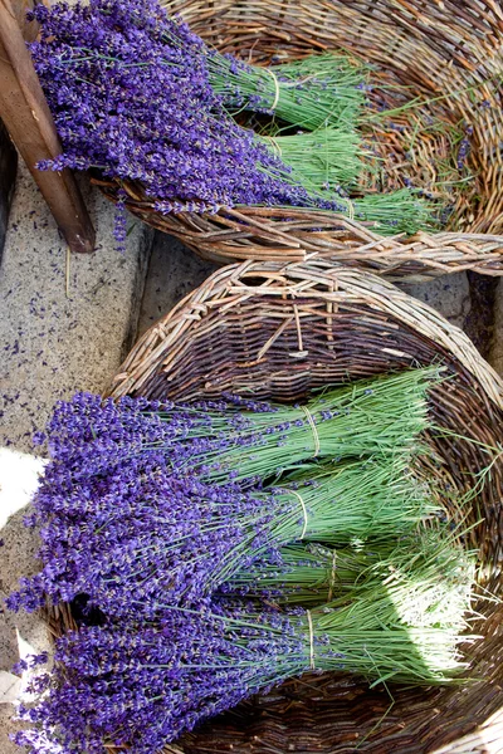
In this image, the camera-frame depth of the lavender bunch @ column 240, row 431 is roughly 37.6 inches.
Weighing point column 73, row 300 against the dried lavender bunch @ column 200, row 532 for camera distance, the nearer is the dried lavender bunch @ column 200, row 532.
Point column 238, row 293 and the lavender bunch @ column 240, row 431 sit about 4.8 inches from each other.
